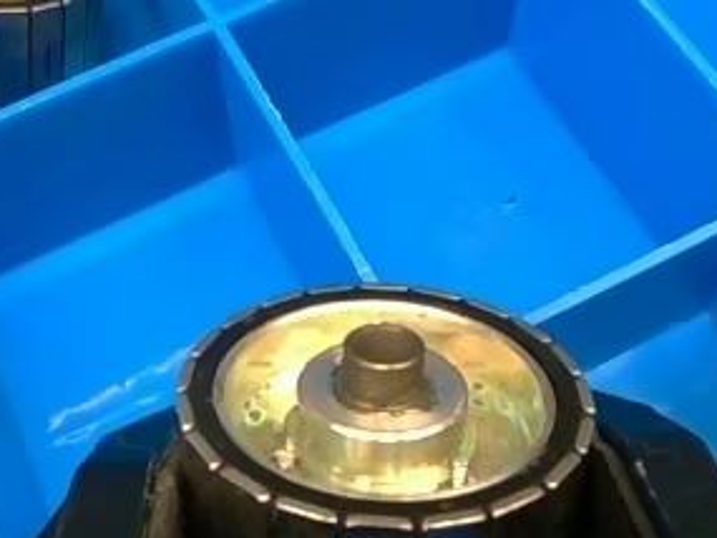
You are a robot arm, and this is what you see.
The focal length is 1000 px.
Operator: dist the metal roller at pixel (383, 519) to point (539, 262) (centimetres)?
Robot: 8.3 cm.
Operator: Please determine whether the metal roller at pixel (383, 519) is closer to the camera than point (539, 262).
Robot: Yep.
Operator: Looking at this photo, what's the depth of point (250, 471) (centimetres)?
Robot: 8.3 cm.
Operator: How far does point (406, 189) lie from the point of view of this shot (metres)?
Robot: 0.160 m.
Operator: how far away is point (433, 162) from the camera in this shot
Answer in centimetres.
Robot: 16.3 cm.
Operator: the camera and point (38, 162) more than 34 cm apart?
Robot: Nope.
